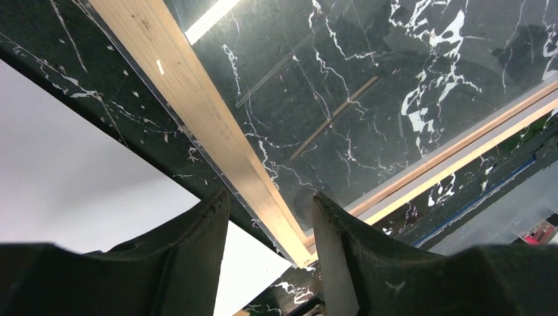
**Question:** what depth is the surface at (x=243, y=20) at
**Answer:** 129 millimeters

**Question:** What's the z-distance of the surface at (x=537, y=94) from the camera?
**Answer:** 273 millimeters

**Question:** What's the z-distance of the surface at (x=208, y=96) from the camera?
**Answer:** 131 millimeters

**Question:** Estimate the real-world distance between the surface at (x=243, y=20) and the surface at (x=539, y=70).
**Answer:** 293 millimeters

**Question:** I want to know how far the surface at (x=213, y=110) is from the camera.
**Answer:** 136 millimeters

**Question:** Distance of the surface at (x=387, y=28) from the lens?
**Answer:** 163 millimeters

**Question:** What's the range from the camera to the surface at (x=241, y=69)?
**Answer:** 143 millimeters

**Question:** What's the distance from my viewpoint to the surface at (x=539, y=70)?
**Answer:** 261 millimeters

